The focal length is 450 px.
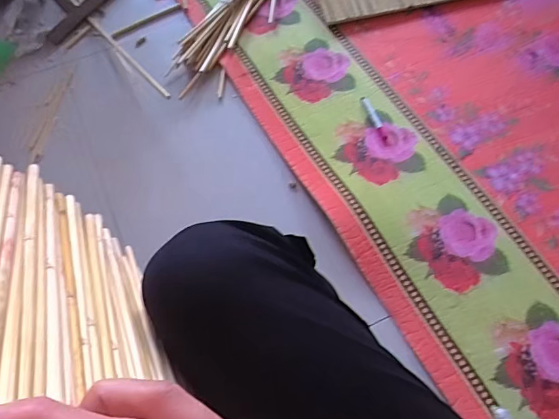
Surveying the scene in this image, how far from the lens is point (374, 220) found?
2.542 ft

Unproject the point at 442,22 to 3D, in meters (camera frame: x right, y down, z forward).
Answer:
(0.362, -0.414, 0.991)

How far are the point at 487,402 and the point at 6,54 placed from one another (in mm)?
1146

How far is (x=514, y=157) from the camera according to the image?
2.685 feet

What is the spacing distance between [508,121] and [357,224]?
1.219 ft

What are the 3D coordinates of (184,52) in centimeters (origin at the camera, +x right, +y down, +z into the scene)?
(-19.9, -32.9, 93.5)

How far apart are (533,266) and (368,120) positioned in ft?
1.267

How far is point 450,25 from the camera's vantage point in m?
0.985

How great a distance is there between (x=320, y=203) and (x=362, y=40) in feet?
1.380

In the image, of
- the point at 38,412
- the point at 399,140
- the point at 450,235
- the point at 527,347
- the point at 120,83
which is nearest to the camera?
the point at 38,412

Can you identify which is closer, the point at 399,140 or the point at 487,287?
the point at 487,287

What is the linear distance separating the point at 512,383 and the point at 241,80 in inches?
28.48

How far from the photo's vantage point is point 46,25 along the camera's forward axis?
1015 mm

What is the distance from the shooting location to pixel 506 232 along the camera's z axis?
0.752 m

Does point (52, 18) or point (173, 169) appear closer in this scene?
point (173, 169)

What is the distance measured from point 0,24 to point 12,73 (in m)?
0.154

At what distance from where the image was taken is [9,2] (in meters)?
1.044

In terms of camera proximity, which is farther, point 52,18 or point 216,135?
point 52,18

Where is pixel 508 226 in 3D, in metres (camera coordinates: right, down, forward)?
(0.386, 0.028, 0.755)

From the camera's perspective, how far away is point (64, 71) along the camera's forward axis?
3.166 ft

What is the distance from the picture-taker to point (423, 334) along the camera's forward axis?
2.283ft

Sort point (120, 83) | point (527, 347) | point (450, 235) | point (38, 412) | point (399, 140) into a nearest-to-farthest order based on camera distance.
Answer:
1. point (38, 412)
2. point (527, 347)
3. point (450, 235)
4. point (399, 140)
5. point (120, 83)

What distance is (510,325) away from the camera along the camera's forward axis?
2.251 feet
